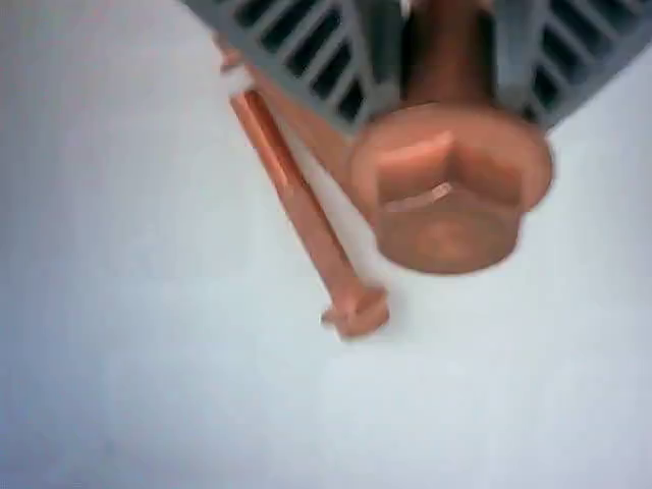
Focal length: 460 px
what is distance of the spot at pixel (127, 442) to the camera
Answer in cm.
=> Estimated at 25.5 centimetres.
